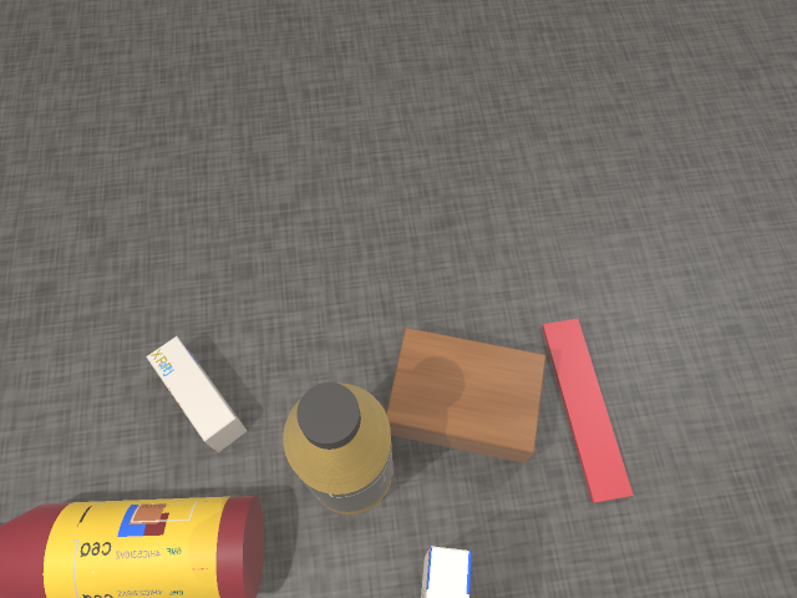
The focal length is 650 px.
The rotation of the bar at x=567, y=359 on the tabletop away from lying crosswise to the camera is 80 degrees.
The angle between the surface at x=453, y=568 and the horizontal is 0 degrees.
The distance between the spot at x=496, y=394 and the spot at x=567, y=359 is 7 cm.
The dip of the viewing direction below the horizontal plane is 65 degrees.
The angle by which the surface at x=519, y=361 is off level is 0 degrees.
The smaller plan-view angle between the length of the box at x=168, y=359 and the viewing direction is 39 degrees.
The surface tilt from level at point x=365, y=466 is 62 degrees.
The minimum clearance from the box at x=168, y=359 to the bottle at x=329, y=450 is 5 cm.
